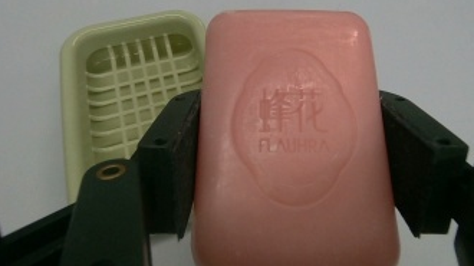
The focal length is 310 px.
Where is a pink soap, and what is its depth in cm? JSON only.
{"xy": [293, 206], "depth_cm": 7.4}
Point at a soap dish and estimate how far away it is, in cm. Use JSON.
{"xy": [131, 59], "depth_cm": 19.7}
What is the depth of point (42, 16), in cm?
22.8
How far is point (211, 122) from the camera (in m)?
0.082
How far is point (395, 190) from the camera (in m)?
0.081
